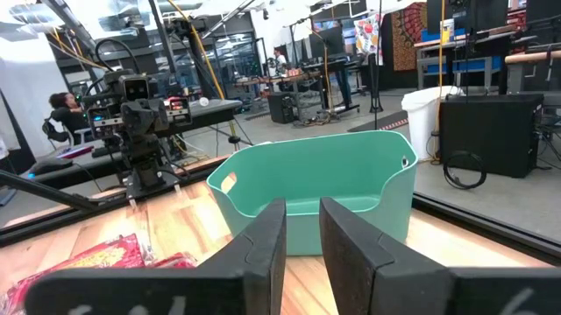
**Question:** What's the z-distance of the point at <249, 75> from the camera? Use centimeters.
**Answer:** 539.1 centimeters

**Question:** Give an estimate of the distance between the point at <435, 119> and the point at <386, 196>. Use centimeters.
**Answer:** 236.3 centimeters

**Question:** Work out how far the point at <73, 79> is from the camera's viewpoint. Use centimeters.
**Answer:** 444.7 centimeters

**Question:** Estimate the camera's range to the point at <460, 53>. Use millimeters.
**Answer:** 2491 millimeters

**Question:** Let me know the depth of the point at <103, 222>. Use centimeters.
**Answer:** 60.7 centimeters

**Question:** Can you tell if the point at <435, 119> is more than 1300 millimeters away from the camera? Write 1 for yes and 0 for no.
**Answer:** 1

